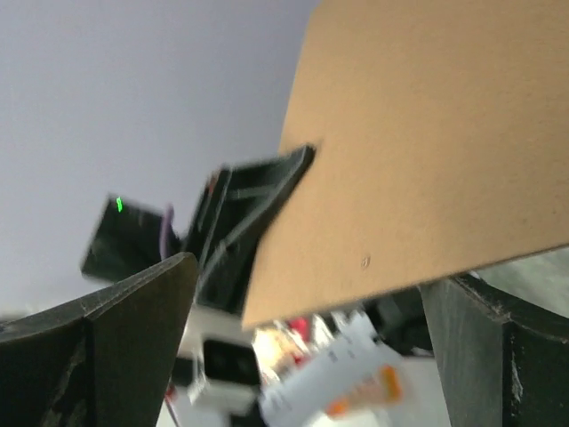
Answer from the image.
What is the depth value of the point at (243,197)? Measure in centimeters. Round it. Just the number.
27
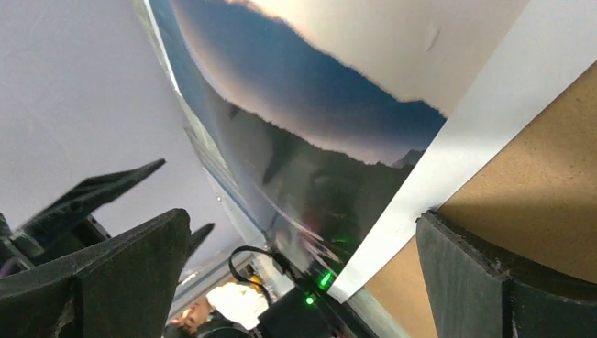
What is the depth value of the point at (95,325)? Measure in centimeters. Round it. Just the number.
9
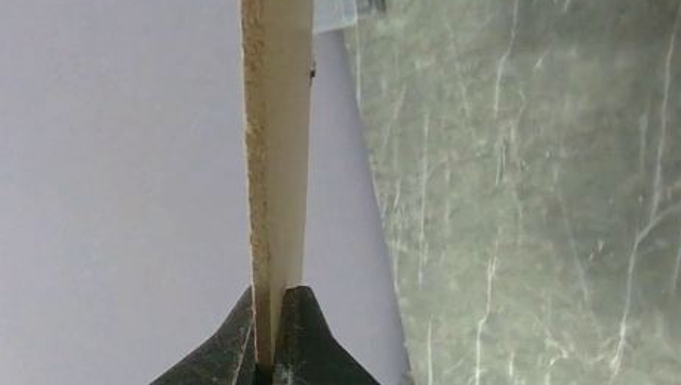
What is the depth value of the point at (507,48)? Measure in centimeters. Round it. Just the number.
47
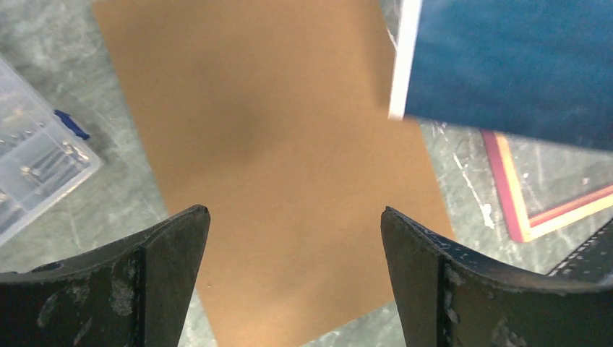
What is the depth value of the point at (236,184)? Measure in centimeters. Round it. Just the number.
33
